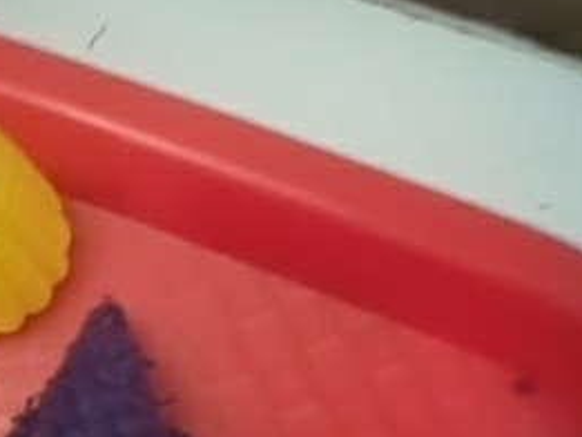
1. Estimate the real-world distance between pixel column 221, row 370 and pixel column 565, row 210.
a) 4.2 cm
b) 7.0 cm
b) 7.0 cm
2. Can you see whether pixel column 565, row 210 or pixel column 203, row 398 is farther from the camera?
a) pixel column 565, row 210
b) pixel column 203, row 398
a) pixel column 565, row 210
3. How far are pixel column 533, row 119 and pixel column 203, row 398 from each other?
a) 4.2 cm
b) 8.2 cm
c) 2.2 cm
b) 8.2 cm
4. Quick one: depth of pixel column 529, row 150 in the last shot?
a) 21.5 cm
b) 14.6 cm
b) 14.6 cm
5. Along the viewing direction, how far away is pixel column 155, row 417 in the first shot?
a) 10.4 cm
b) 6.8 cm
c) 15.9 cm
a) 10.4 cm
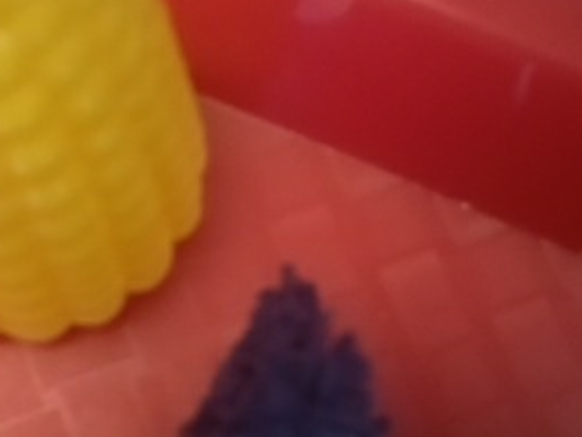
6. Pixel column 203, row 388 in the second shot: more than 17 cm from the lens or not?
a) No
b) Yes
a) No
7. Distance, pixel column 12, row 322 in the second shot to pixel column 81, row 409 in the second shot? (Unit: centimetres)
1.2 cm
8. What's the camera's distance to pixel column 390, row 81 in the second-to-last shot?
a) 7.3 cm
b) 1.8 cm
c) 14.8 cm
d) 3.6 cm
c) 14.8 cm
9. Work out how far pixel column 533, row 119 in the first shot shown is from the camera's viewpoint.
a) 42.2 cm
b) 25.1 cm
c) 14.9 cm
c) 14.9 cm
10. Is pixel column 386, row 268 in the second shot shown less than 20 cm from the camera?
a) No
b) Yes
b) Yes
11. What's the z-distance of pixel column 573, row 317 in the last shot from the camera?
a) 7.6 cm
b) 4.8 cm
a) 7.6 cm
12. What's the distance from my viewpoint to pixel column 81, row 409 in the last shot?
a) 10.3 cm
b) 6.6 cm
b) 6.6 cm
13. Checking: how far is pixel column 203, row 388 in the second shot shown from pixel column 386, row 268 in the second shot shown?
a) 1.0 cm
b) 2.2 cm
b) 2.2 cm
